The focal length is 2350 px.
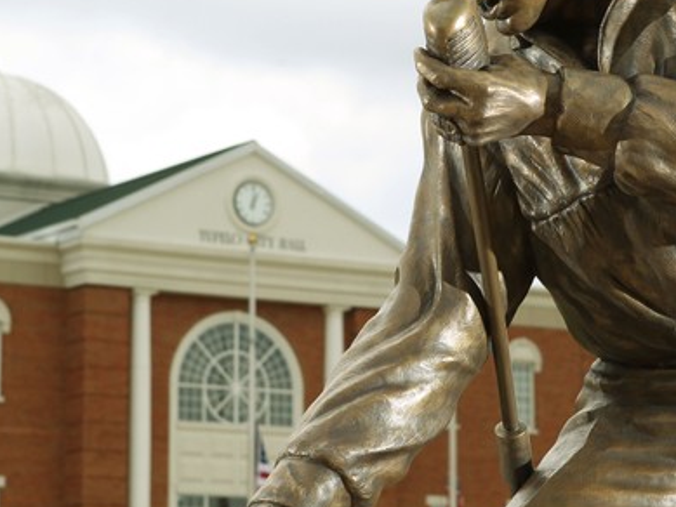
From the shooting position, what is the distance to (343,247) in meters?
49.5

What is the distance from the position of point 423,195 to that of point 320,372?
45.0 metres

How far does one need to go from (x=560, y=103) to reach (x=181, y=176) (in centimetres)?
4336

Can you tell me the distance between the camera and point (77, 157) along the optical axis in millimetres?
54583

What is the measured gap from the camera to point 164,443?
47.6 metres

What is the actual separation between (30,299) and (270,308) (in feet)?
16.5

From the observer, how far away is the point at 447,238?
4705mm

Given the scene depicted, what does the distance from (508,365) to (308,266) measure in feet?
145

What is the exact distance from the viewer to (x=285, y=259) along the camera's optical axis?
159 ft

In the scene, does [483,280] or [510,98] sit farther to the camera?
[483,280]

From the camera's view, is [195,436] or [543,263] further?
[195,436]

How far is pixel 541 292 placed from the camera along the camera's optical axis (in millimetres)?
53954

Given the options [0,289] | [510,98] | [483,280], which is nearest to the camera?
[510,98]

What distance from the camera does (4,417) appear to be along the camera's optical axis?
4690 cm

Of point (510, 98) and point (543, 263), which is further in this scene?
point (543, 263)

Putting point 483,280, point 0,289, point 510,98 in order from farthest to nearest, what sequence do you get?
1. point 0,289
2. point 483,280
3. point 510,98

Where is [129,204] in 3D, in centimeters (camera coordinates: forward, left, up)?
(4693, 416, 99)

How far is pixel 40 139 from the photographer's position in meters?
54.1

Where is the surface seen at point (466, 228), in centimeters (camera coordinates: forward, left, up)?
(470, -26, 5)

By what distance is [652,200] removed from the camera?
4.30m

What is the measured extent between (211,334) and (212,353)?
15.6 inches

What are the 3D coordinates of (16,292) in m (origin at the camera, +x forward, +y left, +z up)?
(47.30, 6.45, -0.78)

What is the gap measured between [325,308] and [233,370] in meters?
2.39
